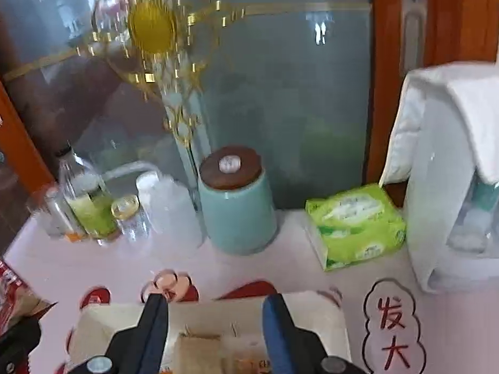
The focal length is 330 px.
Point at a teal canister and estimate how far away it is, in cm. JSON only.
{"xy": [238, 212], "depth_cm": 45.1}
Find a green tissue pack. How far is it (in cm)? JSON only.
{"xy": [357, 224], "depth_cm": 42.0}
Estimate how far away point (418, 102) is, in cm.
32.5
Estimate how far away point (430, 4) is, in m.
0.28
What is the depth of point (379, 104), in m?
0.41
